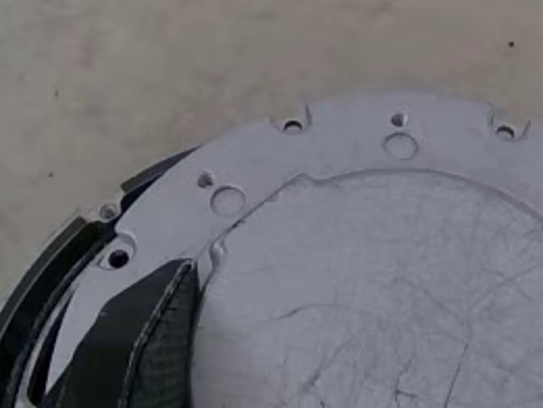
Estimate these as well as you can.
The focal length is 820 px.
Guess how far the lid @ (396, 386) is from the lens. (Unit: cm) 9.5 cm.
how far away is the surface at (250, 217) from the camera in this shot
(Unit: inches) 4.3 in.
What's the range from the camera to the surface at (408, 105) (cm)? 11.9 cm.
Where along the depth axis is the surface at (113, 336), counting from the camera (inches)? 3.4 in.
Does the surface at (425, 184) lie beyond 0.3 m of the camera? No.
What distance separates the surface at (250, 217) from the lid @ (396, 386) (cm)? 2.9 cm.
